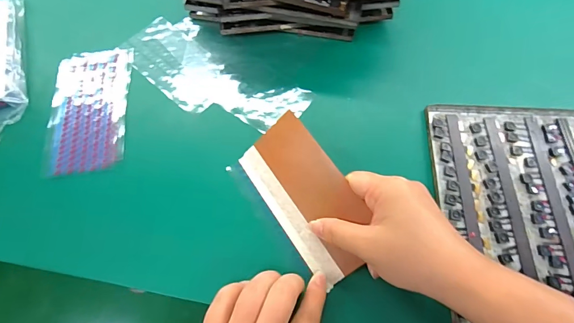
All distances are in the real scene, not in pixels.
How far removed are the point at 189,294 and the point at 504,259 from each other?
247mm

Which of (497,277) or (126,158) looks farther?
(126,158)

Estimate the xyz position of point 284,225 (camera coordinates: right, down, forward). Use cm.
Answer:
(-0.2, 5.3, 28.8)

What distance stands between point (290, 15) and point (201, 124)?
13.8 cm

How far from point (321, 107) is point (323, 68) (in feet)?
0.155

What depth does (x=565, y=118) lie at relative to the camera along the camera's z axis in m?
0.326

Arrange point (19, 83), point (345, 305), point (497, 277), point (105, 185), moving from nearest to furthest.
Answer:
point (497, 277) < point (345, 305) < point (105, 185) < point (19, 83)

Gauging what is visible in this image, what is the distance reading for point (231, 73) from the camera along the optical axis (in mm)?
358

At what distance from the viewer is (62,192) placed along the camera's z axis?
30.1 cm

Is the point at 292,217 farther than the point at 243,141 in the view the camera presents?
No

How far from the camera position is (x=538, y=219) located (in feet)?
0.937

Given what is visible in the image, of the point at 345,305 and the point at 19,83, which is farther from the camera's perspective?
the point at 19,83

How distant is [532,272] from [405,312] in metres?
0.105

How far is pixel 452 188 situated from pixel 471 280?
109mm

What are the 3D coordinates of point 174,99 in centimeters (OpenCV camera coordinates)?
(-10.9, -6.1, 34.2)

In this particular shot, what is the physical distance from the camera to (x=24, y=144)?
31.2cm

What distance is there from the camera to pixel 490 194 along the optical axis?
0.296 m

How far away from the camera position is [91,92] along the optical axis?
0.349 meters

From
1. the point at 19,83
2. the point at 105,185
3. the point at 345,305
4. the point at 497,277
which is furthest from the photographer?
the point at 19,83

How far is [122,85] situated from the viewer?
1.149 ft

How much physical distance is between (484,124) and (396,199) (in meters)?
0.156

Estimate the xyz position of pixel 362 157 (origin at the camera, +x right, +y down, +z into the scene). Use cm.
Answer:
(6.5, -0.4, 30.3)

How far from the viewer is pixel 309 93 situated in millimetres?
341
